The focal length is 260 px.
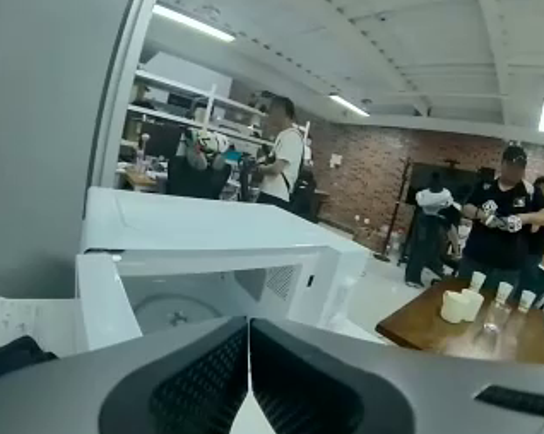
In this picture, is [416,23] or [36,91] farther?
[416,23]

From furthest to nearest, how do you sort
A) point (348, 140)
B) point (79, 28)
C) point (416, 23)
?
point (348, 140)
point (416, 23)
point (79, 28)

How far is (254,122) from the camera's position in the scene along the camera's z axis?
408.1 cm

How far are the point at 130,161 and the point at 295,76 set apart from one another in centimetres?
311.2

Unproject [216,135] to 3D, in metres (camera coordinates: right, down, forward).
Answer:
(-0.404, -0.591, 1.788)

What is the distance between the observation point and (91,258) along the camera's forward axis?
0.201 meters

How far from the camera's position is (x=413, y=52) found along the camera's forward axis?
8.550ft

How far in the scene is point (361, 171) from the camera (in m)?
4.745

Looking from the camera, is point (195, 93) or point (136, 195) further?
point (195, 93)

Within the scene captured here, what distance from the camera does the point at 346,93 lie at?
4.352m

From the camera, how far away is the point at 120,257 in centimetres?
23.2

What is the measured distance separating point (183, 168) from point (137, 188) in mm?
528

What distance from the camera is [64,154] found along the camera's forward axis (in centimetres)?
44.2

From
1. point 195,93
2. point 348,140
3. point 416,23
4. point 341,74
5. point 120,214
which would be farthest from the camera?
point 348,140

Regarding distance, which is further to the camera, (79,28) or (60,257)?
(60,257)

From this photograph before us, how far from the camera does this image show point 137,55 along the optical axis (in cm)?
46.6

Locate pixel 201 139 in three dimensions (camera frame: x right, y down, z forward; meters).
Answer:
(-0.489, -0.534, 1.682)

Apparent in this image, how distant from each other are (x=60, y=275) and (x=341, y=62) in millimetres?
4170

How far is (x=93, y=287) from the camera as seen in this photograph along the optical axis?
166 mm

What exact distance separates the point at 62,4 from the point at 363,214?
5007 mm

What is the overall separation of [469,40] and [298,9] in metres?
1.896

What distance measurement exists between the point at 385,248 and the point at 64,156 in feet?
14.936

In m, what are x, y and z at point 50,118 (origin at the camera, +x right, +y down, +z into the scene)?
(-0.450, -0.190, 0.396)
